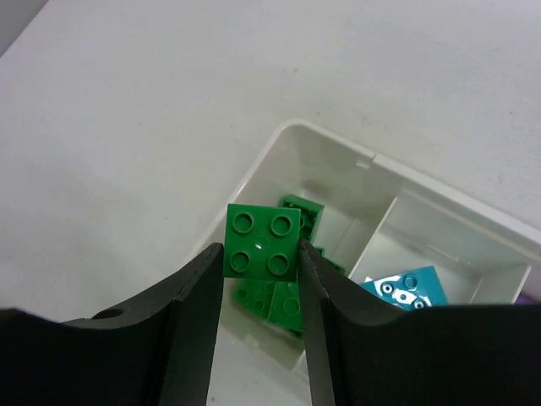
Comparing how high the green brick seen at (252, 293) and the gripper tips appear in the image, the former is lower.
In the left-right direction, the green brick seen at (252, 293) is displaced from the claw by 0.4 in to the left.
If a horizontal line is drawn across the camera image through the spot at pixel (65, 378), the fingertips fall above it.
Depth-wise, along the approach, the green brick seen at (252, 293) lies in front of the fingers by 1.3 in.
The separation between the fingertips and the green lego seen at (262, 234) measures 0.4 in.
